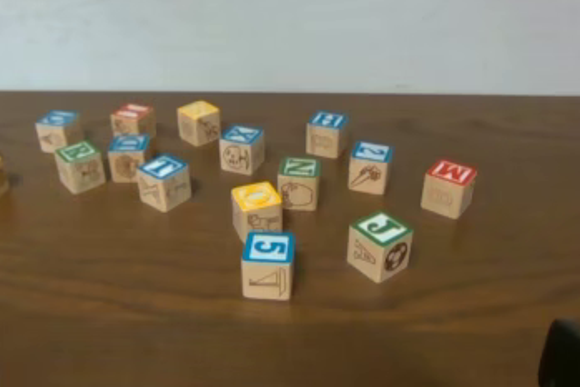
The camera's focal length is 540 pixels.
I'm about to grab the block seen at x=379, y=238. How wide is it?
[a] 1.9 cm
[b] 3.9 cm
b
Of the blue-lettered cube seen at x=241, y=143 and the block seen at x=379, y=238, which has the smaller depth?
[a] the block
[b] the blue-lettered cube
a
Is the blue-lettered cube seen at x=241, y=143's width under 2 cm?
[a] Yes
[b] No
b
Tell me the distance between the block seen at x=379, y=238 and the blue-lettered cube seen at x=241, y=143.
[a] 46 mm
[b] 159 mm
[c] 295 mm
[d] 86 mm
b
